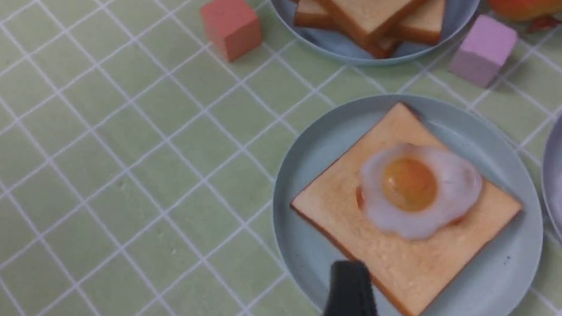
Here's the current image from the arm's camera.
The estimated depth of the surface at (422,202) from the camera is 14.4 inches.
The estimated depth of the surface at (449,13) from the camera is 17.9 inches.
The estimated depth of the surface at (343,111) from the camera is 16.2 inches.
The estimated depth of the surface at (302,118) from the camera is 16.8 inches.
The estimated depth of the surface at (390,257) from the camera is 14.1 inches.
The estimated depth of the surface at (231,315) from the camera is 14.4 inches.
